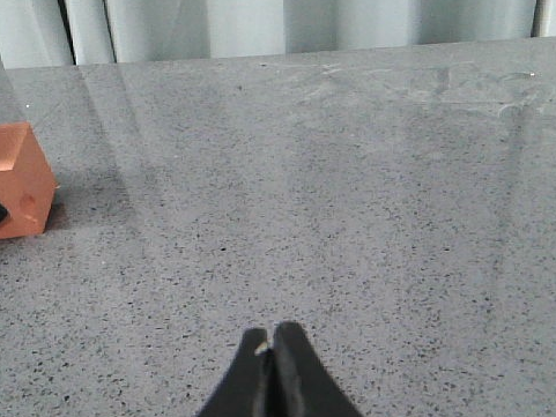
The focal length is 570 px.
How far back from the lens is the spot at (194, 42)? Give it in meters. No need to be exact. about 0.75m
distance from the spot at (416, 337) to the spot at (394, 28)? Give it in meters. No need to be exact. about 0.51m
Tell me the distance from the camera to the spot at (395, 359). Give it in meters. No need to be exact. about 0.30m
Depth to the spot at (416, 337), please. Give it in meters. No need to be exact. about 0.31m
